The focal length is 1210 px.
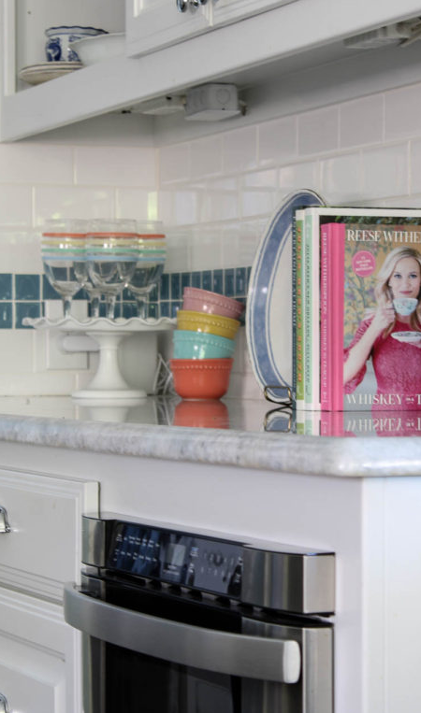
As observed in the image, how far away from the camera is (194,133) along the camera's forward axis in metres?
2.54

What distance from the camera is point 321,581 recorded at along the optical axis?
3.66 feet

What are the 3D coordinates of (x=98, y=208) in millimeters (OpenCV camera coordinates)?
(-244, -322, 2656)

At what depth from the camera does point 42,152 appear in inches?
103

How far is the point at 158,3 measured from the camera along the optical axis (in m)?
1.96

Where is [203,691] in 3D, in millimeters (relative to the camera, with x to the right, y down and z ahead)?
(-7, 356, 1285)

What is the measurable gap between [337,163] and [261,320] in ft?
1.01

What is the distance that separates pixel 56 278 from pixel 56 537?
3.29 feet

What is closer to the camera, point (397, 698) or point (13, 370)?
point (397, 698)

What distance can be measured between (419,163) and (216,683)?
966 millimetres

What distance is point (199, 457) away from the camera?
4.17ft

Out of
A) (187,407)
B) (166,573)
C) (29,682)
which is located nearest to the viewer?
(166,573)

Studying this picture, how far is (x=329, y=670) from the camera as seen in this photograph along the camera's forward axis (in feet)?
3.67

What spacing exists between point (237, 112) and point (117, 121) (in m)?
0.44

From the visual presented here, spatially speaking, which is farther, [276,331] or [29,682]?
[276,331]

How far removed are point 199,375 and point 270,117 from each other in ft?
1.66

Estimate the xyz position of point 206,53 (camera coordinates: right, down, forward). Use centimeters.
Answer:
(-1, -46, 185)

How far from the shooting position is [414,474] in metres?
1.09

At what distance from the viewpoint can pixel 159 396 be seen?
253 cm

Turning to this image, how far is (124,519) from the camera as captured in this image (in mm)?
1455

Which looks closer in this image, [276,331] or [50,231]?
[276,331]

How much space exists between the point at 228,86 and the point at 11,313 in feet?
2.29

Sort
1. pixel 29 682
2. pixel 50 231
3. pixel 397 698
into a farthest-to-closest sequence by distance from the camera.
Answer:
1. pixel 50 231
2. pixel 29 682
3. pixel 397 698
